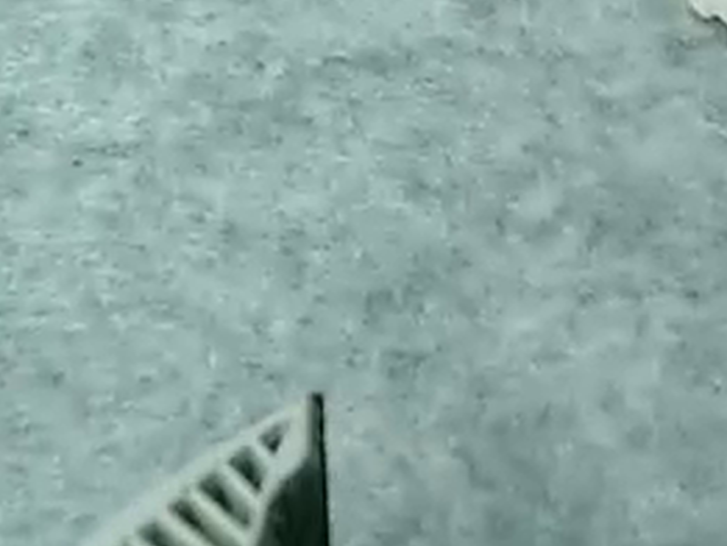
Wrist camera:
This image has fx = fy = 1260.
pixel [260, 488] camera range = 11.0 cm.
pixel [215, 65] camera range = 18.4 cm.
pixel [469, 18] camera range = 18.6 cm.
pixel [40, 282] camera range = 17.3 cm.
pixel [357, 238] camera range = 17.5 cm.
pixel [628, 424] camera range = 16.7 cm.
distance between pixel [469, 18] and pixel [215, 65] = 3.8 cm.
